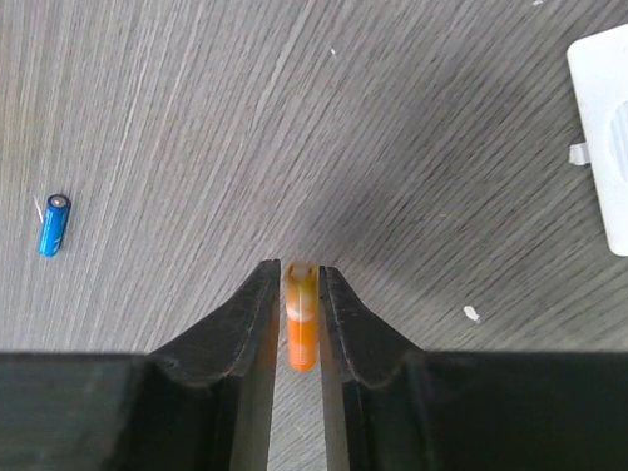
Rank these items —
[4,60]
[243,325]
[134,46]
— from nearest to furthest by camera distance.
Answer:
1. [243,325]
2. [134,46]
3. [4,60]

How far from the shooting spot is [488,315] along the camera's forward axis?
0.455ft

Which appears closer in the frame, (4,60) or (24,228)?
(4,60)

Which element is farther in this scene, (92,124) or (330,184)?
(92,124)

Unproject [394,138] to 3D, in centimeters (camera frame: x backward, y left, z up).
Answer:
(-13.5, -2.2, 2.7)

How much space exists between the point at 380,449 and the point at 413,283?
96mm

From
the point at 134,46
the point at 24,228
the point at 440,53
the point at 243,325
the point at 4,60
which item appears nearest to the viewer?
the point at 243,325

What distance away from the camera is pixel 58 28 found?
0.202 meters

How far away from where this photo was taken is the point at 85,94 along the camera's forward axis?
0.207 m

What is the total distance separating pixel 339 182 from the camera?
0.494 ft

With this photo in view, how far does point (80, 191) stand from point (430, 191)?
178 millimetres

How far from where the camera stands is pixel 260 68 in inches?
5.95

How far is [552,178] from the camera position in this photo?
116mm

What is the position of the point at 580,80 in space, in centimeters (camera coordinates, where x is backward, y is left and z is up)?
(-10.3, -5.7, 3.3)

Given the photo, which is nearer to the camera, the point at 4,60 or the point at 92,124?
the point at 92,124

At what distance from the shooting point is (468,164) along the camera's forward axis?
0.126 meters

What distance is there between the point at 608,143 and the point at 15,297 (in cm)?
35.9

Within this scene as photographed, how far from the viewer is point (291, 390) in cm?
20.0

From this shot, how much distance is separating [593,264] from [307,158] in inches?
3.30

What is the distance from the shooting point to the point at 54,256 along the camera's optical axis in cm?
27.9

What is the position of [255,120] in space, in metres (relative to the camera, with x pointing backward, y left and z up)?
(-0.160, 0.019, 0.038)

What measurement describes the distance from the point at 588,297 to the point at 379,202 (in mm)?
59

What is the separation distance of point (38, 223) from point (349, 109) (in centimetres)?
21.8
